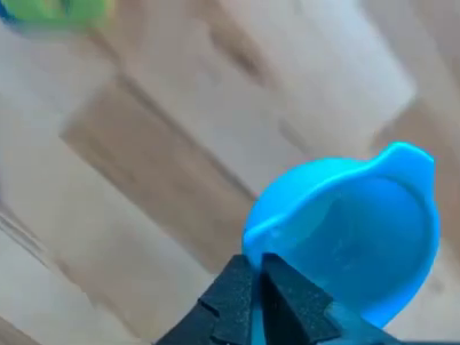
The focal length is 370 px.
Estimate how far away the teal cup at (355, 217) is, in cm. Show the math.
Actual size ~ 5.7 cm
Opposite edges: (275, 181), (434, 254)
Size in the image = sqrt((434 - 275)**2 + (254 - 181)**2) = 175 px
Distance = focal length * actual size / size in the image = 370 * 5.7 / 175 = 12.1 cm
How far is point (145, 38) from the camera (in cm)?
15.4
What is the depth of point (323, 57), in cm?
16.6
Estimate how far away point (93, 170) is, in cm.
16.7
